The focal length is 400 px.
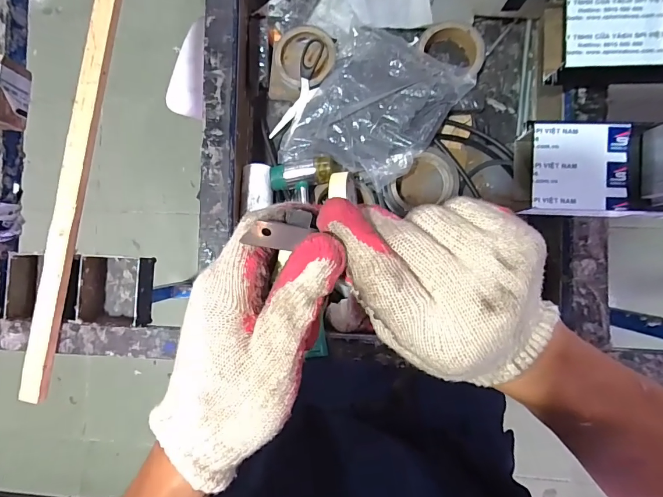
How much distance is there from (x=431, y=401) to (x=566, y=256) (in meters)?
0.29

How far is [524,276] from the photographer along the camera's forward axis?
0.19 metres

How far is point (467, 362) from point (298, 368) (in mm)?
80

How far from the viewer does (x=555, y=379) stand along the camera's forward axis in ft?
0.80

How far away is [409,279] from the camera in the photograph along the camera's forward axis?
19.2 cm

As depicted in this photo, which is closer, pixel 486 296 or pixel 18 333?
pixel 486 296

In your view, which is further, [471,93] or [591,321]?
[471,93]

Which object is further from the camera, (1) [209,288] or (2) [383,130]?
(2) [383,130]

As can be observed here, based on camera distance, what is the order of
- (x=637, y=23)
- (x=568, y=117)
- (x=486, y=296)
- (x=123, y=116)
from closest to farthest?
(x=486, y=296), (x=637, y=23), (x=568, y=117), (x=123, y=116)

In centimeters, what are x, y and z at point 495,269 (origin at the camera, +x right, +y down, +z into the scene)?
(7.6, 1.0, 19.3)

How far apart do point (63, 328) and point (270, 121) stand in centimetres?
43.8

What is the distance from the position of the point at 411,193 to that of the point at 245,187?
270 millimetres

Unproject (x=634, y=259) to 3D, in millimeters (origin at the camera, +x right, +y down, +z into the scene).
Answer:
(1013, 37, 1418)

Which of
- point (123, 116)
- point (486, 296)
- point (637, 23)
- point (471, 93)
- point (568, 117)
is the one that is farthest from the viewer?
point (123, 116)

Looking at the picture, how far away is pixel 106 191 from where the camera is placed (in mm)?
1379

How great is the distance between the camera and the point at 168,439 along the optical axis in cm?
19.1

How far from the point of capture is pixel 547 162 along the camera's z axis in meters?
0.48

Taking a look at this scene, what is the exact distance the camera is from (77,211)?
1.709 feet

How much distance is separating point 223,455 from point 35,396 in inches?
19.00

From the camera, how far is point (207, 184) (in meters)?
0.53

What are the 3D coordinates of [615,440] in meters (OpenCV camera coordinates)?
(0.172, 0.117, 0.255)

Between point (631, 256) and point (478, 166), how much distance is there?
1138mm

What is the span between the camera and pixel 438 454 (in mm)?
339
